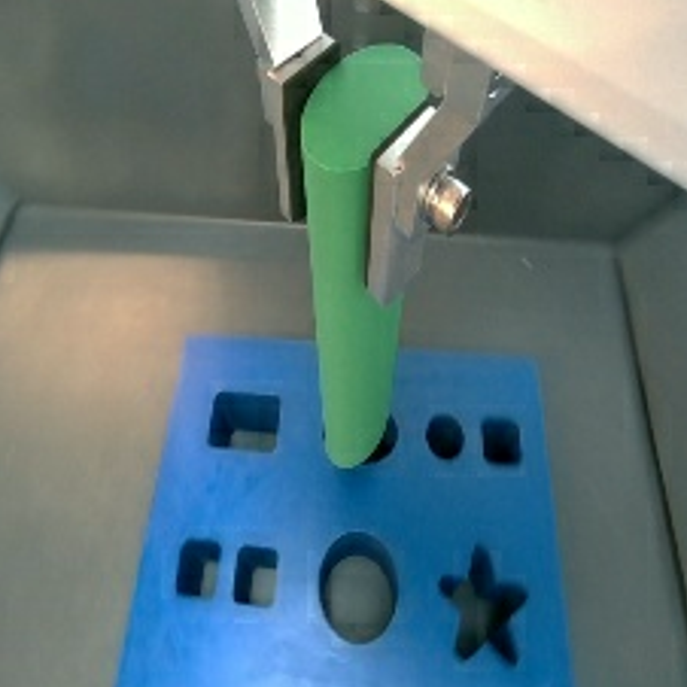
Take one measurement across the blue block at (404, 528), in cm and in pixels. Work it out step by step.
True span ≈ 22.8 cm
Edge pixels: (150, 528), (554, 528)
Span in pixels = 554 − 150 = 404 px
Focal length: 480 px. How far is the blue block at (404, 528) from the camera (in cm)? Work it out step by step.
Depth = focal length × true span ÷ span in pixels = 480 × 22.8 ÷ 404 = 27.1 cm
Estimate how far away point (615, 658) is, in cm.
27.8
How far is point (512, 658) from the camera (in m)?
0.243
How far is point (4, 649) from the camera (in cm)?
29.6
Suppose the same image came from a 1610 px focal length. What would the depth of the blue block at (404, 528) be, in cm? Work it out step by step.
Depth = focal length × true span ÷ span in pixels = 1610 × 22.8 ÷ 404 = 90.9 cm
